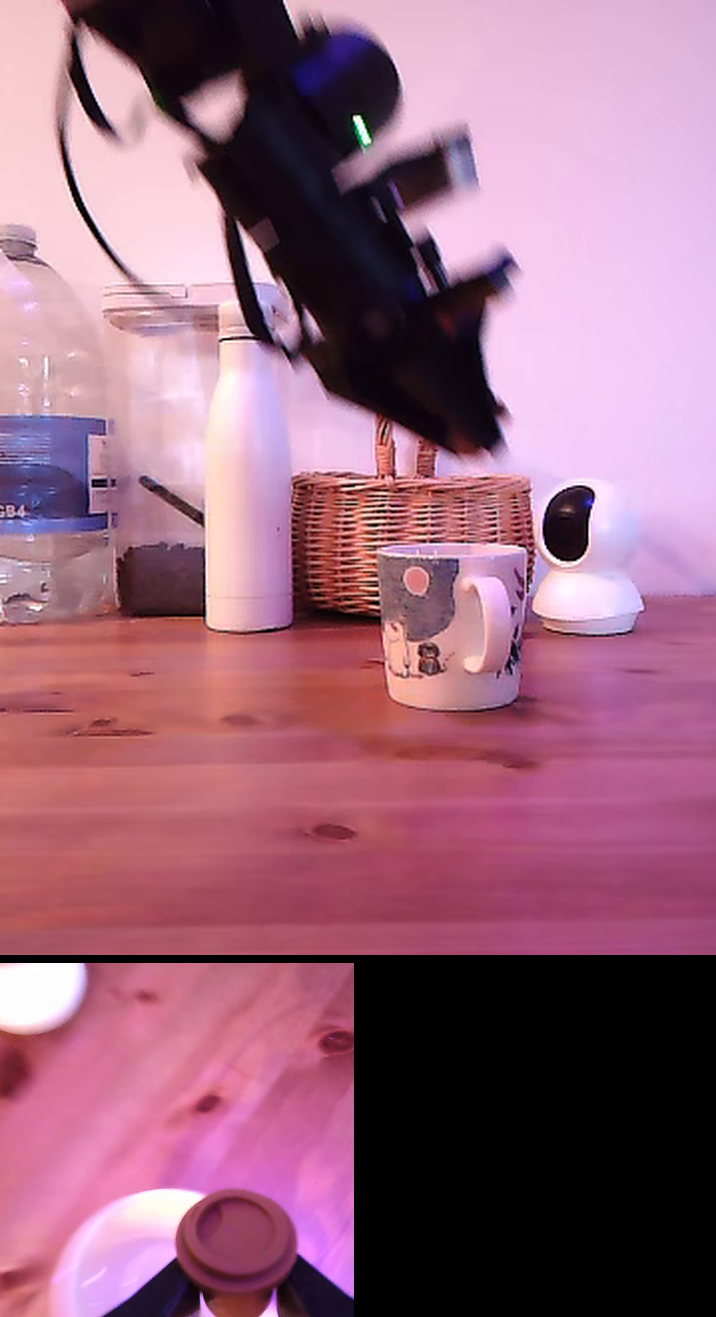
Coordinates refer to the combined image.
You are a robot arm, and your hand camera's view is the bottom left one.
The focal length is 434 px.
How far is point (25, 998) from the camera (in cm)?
28.5
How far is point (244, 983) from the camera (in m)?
0.332
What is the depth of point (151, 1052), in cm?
30.4
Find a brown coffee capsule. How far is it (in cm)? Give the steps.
Pixel: (235, 1242)
Opposite edges: (175, 1241), (296, 1241)
Size in pixels = 296 - 175 = 121 px
True size ≈ 2.7 cm
Depth = focal length × true size / size in pixels = 434 × 2.7 / 121 = 9.7 cm
